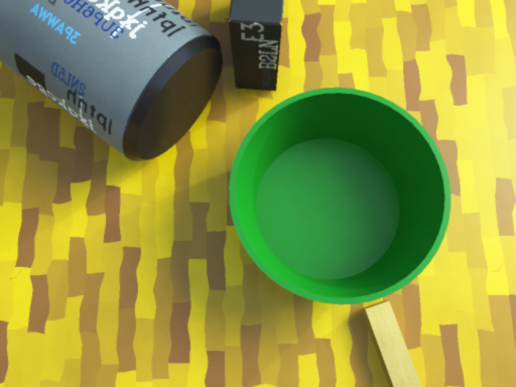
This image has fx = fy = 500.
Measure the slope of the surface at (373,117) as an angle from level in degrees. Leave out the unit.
78

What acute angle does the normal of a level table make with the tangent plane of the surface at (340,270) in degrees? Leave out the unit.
90

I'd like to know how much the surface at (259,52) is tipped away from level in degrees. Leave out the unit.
90

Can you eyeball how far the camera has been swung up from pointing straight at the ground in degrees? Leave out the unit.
12

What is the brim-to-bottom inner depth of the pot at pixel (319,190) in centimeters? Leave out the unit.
4.2

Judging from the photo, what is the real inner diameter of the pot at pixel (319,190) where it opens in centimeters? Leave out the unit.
9.7

